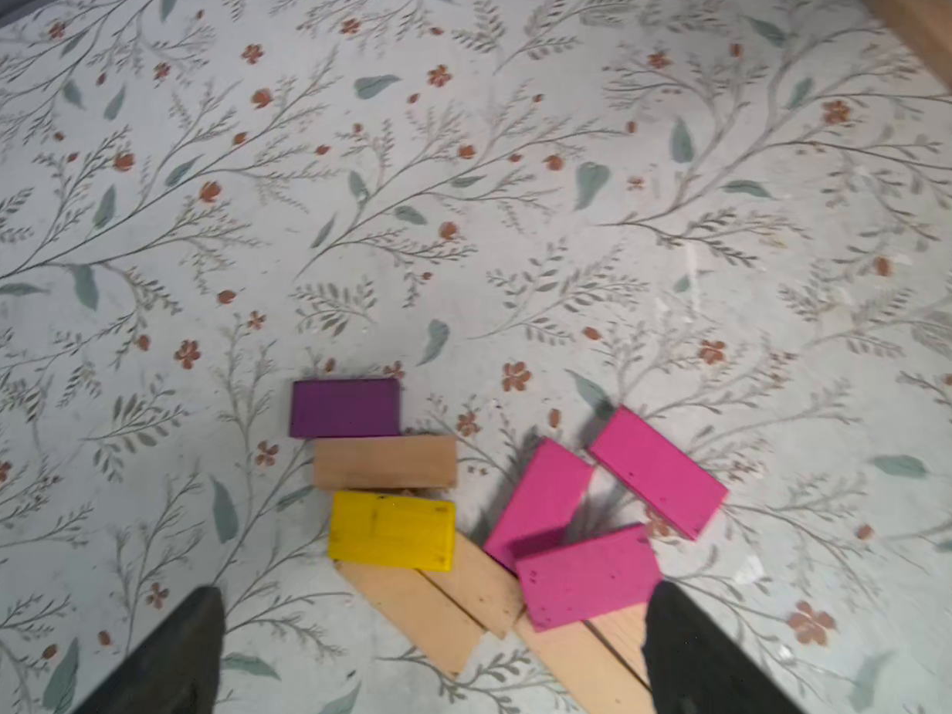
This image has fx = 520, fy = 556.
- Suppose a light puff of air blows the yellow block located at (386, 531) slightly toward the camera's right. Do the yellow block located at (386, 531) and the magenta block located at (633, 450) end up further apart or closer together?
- closer together
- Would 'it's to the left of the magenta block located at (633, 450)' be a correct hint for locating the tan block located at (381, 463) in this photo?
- yes
